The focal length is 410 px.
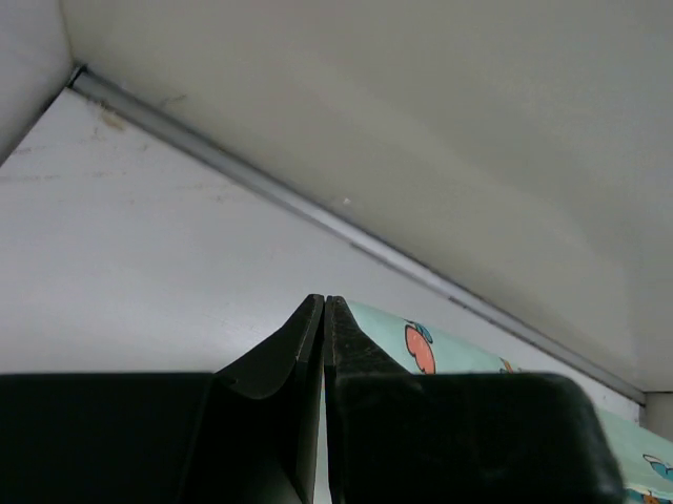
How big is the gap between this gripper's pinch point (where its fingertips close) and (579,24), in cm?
26.5

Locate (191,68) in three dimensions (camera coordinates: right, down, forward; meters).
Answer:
(-0.154, -0.197, 0.425)

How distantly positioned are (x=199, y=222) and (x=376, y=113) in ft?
0.82

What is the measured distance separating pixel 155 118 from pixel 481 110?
0.38 m

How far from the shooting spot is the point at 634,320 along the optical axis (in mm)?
591

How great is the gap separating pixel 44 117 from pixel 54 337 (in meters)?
0.24

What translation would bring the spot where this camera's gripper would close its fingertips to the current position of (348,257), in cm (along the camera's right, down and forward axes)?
(1.9, -1.6, 43.6)

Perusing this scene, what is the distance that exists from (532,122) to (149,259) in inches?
16.21

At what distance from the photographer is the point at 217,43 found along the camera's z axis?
38.3 cm

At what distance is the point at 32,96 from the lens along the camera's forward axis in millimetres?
438

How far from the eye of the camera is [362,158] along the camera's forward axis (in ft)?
1.53

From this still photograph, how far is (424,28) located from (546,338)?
61.8cm

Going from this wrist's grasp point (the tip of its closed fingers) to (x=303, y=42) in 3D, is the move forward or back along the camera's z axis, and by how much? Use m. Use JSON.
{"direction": "forward", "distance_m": 0.202}

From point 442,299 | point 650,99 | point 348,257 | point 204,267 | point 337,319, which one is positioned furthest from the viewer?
point 442,299

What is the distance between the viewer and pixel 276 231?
0.54 meters

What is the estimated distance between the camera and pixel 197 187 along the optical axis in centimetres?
50.6

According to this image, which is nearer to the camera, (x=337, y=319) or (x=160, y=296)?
(x=337, y=319)

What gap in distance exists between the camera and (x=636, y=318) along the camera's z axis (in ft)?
1.92

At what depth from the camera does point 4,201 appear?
1.347 feet

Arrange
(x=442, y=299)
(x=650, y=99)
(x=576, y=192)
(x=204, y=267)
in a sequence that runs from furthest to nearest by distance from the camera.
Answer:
(x=442, y=299), (x=204, y=267), (x=576, y=192), (x=650, y=99)

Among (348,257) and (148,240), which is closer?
(148,240)

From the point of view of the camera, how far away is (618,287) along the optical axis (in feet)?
1.74

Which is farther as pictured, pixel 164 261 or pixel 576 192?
pixel 164 261

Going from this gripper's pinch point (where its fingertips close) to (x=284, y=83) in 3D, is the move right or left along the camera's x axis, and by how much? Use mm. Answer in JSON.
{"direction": "left", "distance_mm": 48}

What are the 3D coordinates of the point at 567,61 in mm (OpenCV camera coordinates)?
(163, -141, 292)

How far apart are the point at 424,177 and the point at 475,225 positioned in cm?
10.2

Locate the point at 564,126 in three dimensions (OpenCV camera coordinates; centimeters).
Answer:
(18.8, -11.0, 34.1)
